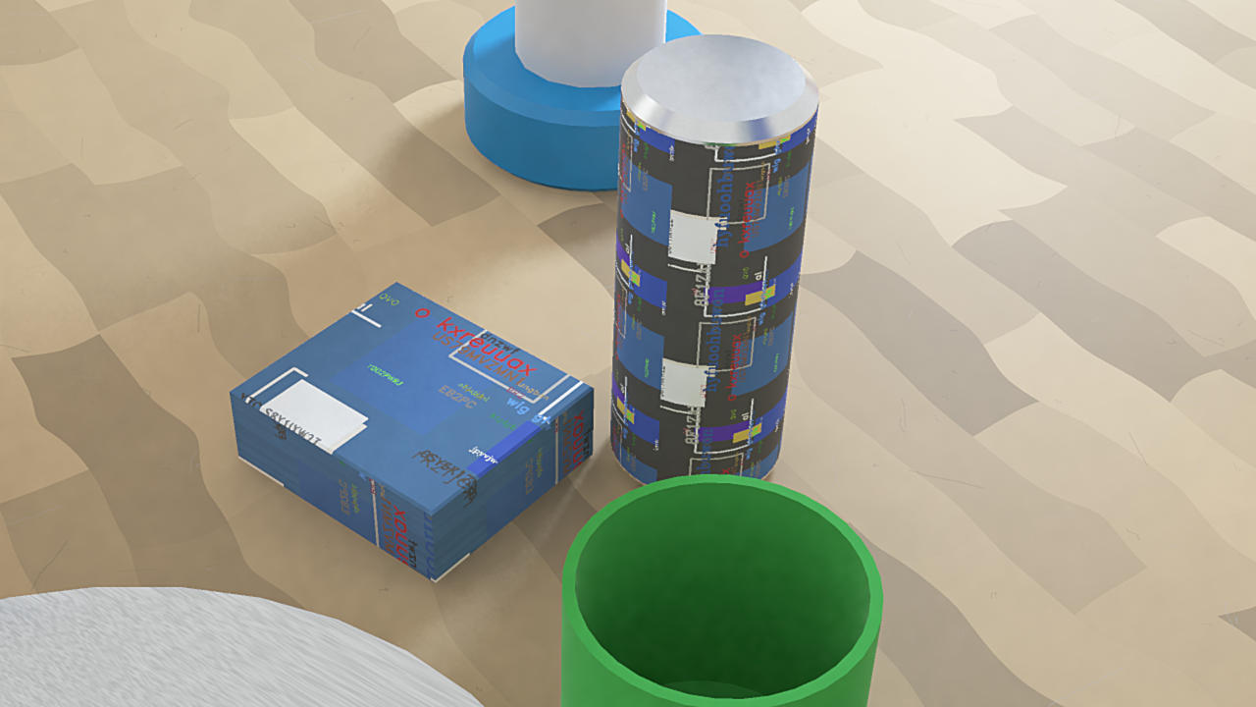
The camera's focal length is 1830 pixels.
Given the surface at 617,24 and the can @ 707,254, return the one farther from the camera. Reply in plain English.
Of the surface at 617,24 and the can @ 707,254, the one with the larger depth is the surface at 617,24.

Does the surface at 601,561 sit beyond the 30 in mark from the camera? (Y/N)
N.

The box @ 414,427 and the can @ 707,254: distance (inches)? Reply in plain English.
The distance of the box @ 414,427 from the can @ 707,254 is about 4.1 in.

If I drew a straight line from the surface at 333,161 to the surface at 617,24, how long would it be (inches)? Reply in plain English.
A string stretched from the surface at 333,161 to the surface at 617,24 would measure 4.8 in.

